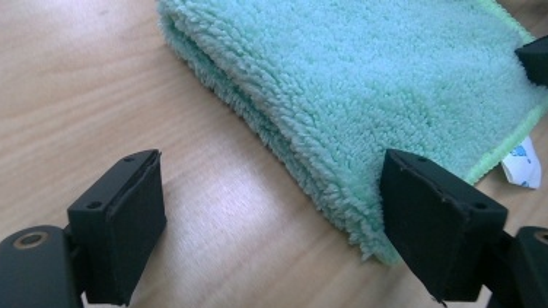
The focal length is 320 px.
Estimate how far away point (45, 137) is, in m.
0.112
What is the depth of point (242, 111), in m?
0.120
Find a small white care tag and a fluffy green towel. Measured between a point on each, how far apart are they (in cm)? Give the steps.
Small white care tag: at (522, 167), depth ≈ 11.7 cm
Fluffy green towel: at (351, 78), depth ≈ 11.1 cm
Gap in the image plane ≈ 7.3 cm
Depth gap = 11.7 - 11.1 = 0.6 cm
Total distance = sqrt(gap in the image plane^2 + depth gap^2) = sqrt(7.3^2 + 0.6^2) = 7.3 cm
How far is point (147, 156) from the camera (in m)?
0.085
